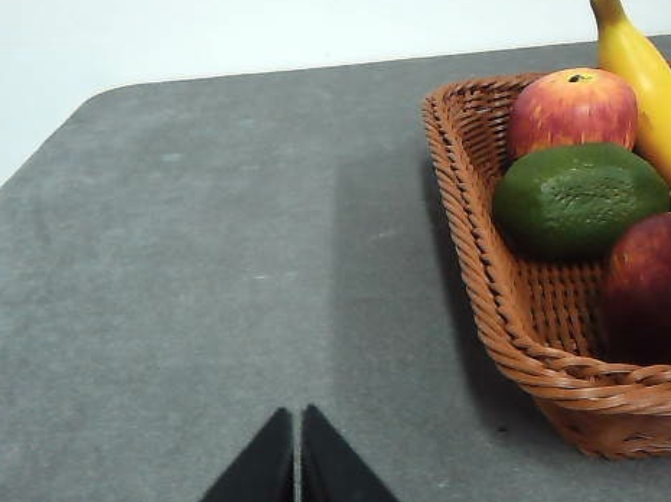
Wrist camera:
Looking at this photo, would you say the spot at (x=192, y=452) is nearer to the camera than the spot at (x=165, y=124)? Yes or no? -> yes
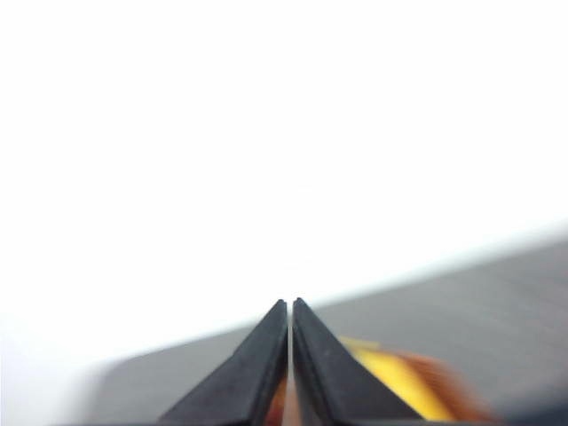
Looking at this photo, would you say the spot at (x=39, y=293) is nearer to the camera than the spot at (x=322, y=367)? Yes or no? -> no
